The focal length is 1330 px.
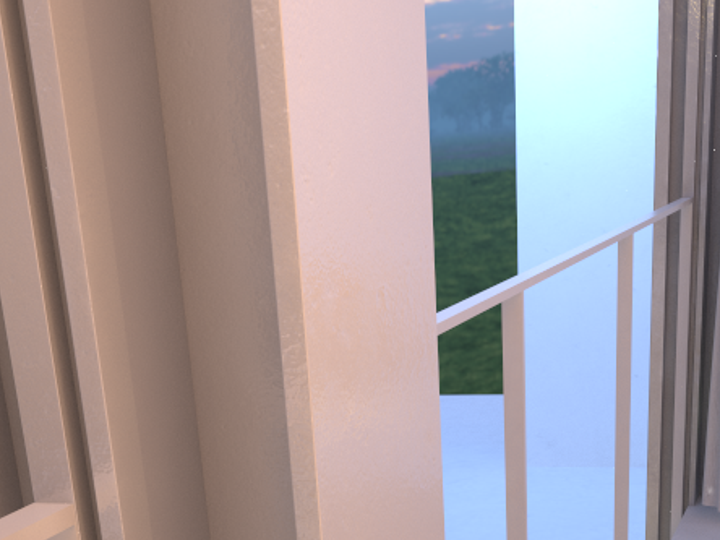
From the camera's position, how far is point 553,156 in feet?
28.3

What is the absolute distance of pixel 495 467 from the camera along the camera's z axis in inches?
349

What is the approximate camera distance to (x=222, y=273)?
55 centimetres

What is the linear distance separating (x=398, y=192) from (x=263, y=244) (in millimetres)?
56

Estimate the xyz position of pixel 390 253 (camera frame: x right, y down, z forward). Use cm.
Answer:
(1, 0, 54)

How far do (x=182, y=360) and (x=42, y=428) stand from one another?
0.07m

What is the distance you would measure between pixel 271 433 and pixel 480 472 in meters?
8.32

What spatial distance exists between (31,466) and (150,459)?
0.04 metres

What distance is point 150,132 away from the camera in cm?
54

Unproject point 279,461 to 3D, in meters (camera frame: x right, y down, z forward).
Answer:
(-0.03, 0.07, 0.55)

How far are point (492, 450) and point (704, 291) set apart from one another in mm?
7227

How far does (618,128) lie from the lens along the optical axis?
27.8 feet

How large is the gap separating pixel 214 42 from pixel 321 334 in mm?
123

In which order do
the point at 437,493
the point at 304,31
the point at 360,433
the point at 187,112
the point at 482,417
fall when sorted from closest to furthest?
the point at 304,31 < the point at 360,433 < the point at 187,112 < the point at 437,493 < the point at 482,417

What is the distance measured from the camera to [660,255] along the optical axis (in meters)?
2.26

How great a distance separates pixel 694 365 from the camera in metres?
2.26

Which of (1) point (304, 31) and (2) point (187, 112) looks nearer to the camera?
(1) point (304, 31)

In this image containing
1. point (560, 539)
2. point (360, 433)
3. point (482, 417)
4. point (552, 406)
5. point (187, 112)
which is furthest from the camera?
point (482, 417)

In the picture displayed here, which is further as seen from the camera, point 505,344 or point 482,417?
point 482,417

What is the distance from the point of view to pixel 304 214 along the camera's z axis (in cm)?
46

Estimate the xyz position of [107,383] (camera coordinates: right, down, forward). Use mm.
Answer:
(-90, 39, 491)

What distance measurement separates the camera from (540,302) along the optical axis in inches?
343

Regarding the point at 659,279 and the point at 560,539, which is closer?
the point at 659,279
